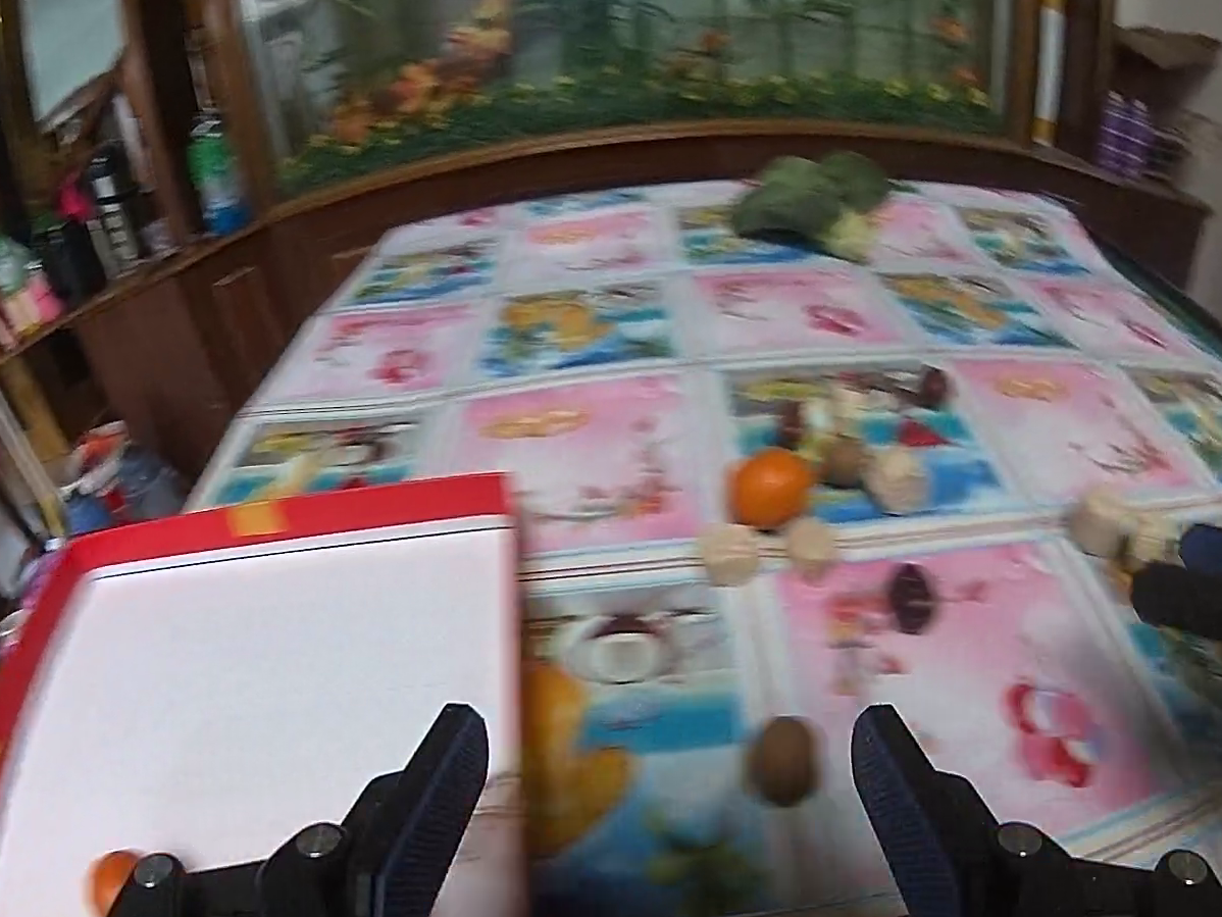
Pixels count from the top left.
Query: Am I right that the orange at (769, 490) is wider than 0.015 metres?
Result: Yes
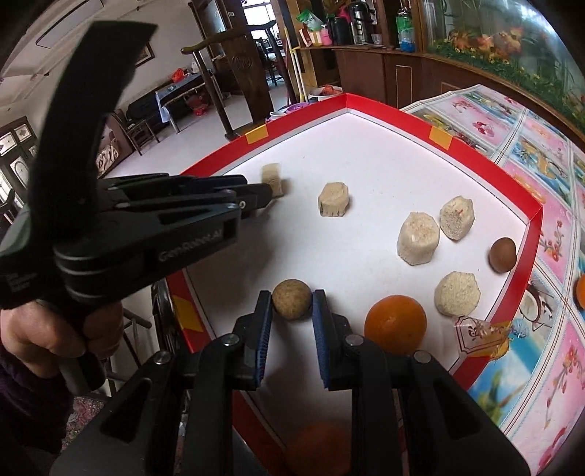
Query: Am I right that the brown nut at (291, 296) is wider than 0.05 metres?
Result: No
